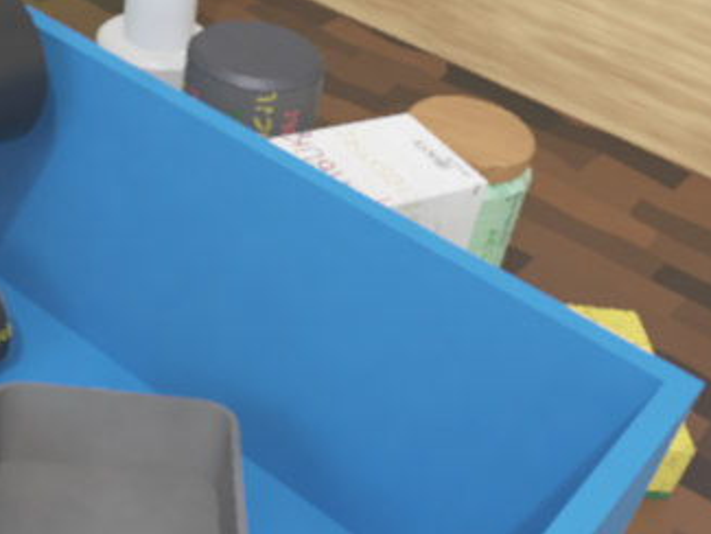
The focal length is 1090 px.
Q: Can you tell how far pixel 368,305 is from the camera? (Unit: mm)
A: 446
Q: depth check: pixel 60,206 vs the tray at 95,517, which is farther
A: pixel 60,206
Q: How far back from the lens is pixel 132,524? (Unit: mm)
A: 433
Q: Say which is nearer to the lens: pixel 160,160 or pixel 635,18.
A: pixel 160,160
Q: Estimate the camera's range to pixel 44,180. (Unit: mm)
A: 540
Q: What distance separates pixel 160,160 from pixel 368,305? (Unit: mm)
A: 118
